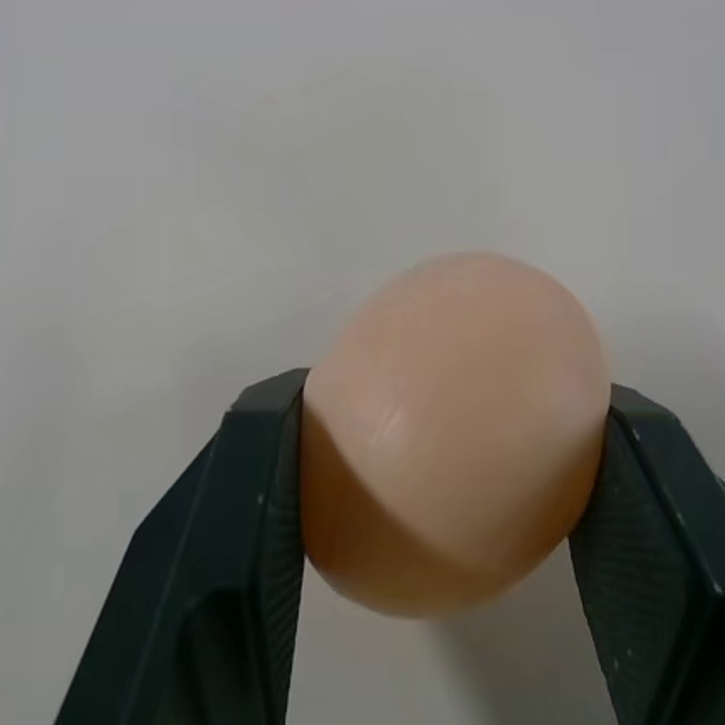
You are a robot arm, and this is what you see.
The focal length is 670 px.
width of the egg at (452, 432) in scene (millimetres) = 36
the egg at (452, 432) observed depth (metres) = 0.073
